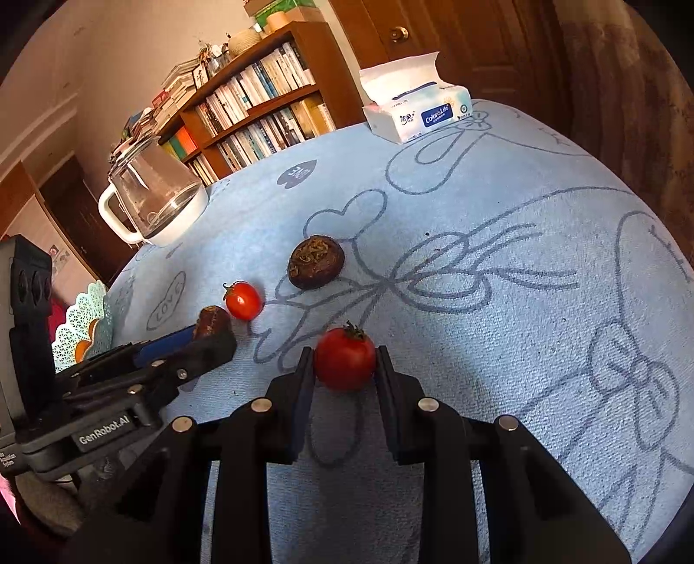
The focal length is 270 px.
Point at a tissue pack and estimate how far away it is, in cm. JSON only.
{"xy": [413, 102], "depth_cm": 25.9}
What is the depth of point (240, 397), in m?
0.144
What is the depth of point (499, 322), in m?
0.116
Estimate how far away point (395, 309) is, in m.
0.145
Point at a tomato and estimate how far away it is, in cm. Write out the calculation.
Location: (345, 353)
Edges: (322, 381), (367, 336)
Size in the image = sqrt((367 - 322)^2 + (381 - 336)^2) = 64 px
Physical size ≈ 2.8 cm
Depth = focal length * physical size / size in the image = 270 * 2.8 / 64 = 11.8 cm
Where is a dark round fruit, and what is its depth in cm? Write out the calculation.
Location: (316, 261)
Edges: (293, 284), (336, 241)
Size in the image = sqrt((336 - 293)^2 + (284 - 241)^2) = 61 px
Physical size ≈ 4.0 cm
Depth = focal length * physical size / size in the image = 270 * 4.0 / 61 = 17.7 cm
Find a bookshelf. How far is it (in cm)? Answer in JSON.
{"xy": [333, 71], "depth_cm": 77.4}
